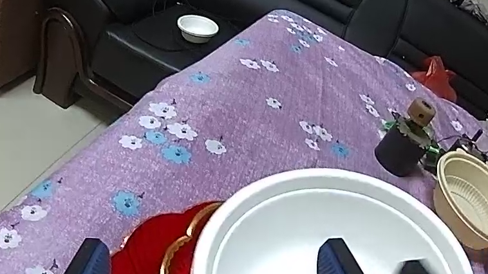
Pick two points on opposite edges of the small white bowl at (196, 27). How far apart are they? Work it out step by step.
Actual size ≈ 13.7 cm
Opposite edges: (176, 26), (218, 33)
Apparent size = √((218 - 176)² + (33 - 26)²) = 43 px
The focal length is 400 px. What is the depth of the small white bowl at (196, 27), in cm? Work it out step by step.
Distance = focal length · actual size / apparent size = 400 · 13.7 / 43 = 127.4 cm
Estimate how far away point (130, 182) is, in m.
0.309
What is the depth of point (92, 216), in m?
0.274
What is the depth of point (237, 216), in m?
0.194
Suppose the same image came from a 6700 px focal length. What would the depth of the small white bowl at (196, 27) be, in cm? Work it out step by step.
Distance = focal length · actual size / apparent size = 6700 · 13.7 / 43 = 2134.7 cm
